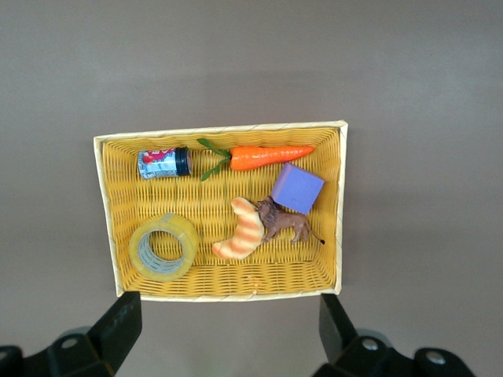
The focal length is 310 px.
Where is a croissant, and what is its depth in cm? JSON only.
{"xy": [248, 233], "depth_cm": 52.3}
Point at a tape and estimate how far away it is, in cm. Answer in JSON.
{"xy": [154, 267], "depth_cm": 53.1}
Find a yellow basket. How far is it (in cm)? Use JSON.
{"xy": [281, 270], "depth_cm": 55.2}
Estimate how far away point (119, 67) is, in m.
0.50
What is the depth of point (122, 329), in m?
0.13
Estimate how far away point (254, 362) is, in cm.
60.6
